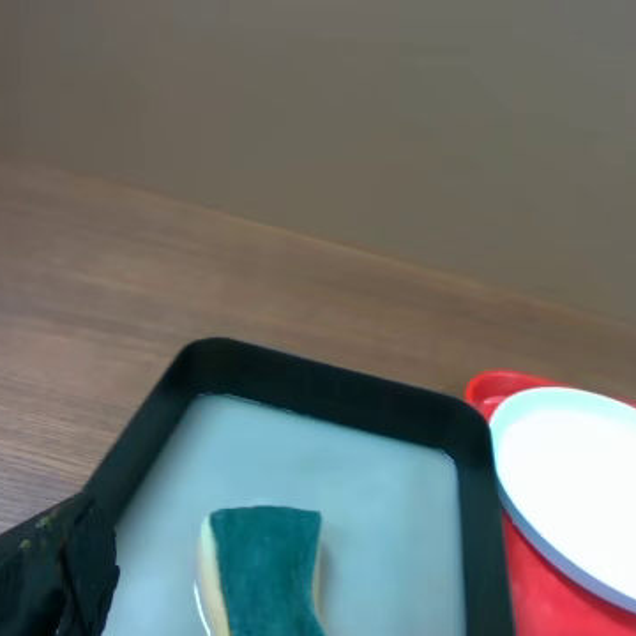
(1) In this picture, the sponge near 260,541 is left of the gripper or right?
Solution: Left.
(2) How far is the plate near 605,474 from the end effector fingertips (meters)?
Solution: 0.338 meters.
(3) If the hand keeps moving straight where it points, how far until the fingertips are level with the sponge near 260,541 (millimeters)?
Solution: 106 millimeters.
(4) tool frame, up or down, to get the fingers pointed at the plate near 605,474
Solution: Down.
